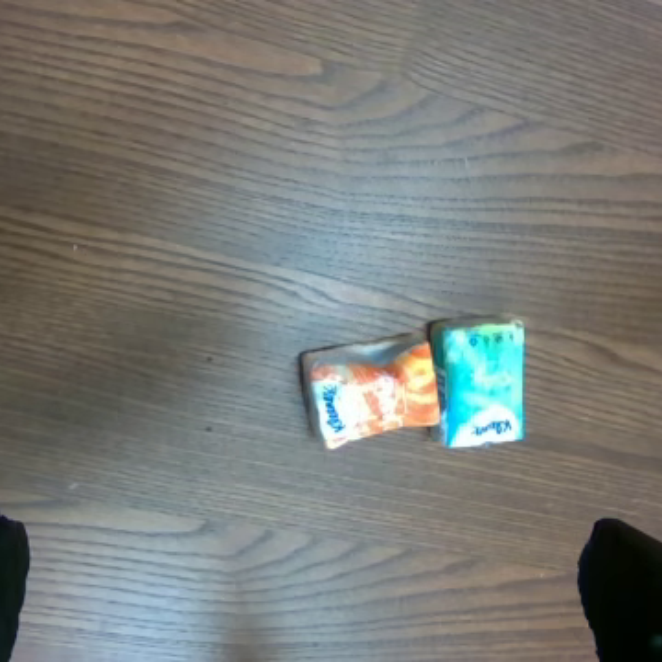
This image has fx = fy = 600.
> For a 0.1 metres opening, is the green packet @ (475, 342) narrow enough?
yep
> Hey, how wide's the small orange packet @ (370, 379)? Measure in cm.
7.5 centimetres
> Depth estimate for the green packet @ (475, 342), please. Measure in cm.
34.9 centimetres
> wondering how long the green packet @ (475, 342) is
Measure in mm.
76 millimetres
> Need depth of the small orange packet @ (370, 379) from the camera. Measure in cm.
34.1 centimetres
